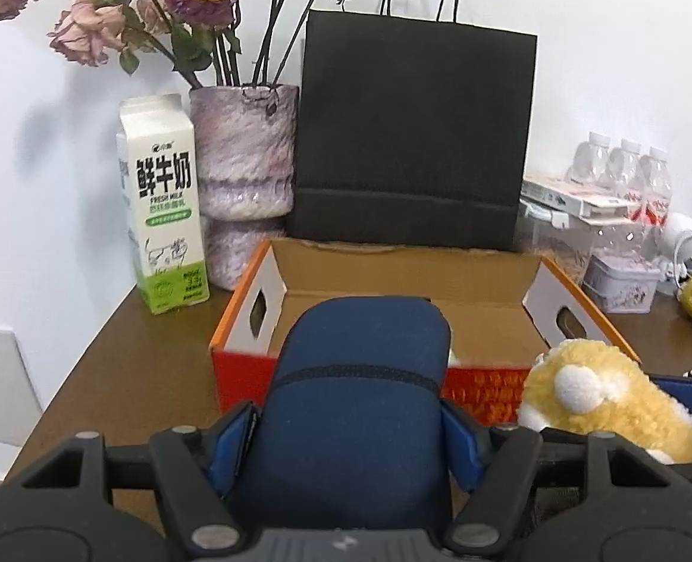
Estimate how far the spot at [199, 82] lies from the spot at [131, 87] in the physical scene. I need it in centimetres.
Approx. 16.6 cm
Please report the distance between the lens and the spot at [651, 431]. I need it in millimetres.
Approx. 131 mm
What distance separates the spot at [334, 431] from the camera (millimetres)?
Approx. 124 mm
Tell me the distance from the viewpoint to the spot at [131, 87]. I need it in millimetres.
Approx. 512 mm
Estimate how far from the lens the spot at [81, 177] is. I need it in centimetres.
Approx. 55.8 cm
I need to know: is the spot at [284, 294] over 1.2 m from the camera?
No
